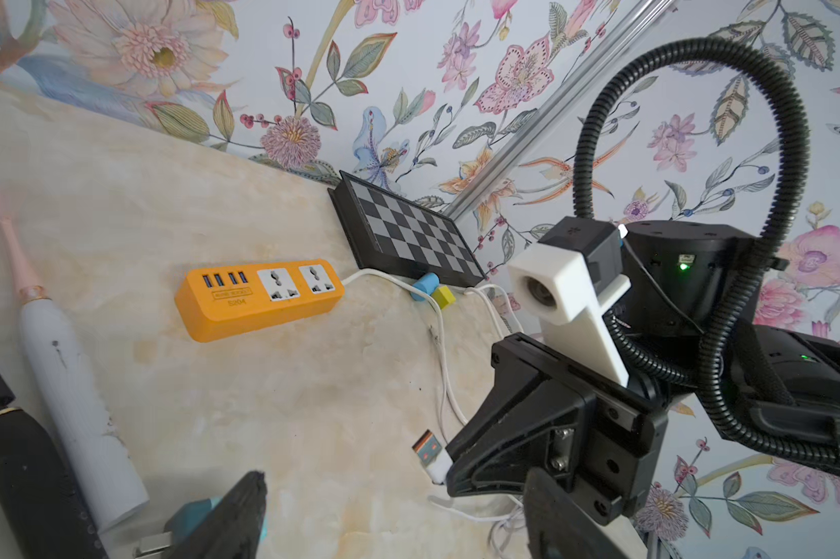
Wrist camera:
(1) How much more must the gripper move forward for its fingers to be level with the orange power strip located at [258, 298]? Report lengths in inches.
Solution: 8.1 in
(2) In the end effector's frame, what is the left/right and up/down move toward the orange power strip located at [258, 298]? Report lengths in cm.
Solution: 12.2 cm left, then 4.8 cm down
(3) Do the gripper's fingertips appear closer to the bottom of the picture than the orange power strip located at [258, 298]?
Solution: yes
